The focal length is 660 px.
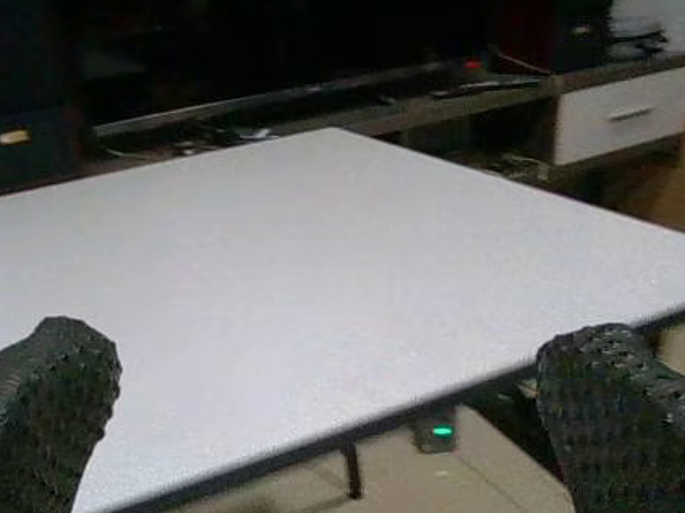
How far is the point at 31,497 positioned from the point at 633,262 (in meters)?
0.466

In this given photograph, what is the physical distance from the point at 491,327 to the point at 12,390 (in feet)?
1.180

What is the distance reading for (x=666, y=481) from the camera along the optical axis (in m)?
0.075

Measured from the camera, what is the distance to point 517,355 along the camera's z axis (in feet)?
1.233

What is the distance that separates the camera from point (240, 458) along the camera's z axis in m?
0.308

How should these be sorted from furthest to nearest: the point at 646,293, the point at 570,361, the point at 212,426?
the point at 646,293, the point at 212,426, the point at 570,361

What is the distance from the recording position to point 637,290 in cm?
43.3

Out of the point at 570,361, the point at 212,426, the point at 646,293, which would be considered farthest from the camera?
the point at 646,293

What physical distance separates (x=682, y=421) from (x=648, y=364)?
1.2 centimetres

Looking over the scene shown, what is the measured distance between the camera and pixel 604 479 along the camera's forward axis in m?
0.088

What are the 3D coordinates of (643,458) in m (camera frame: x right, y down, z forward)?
(0.035, 0.024, 0.080)

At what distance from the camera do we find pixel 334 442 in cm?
32.9

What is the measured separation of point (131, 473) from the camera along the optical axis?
11.82 inches

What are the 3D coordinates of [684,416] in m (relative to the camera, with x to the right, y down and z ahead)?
(0.038, 0.018, 0.075)

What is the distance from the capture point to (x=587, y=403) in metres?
0.093

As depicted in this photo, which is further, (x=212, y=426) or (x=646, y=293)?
(x=646, y=293)

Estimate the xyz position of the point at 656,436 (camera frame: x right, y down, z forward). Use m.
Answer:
(0.036, 0.021, 0.077)

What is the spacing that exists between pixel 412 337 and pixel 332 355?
0.051 metres

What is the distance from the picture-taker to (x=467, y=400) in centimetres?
36.2

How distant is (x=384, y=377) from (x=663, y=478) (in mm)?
292

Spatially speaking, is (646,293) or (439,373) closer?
(439,373)
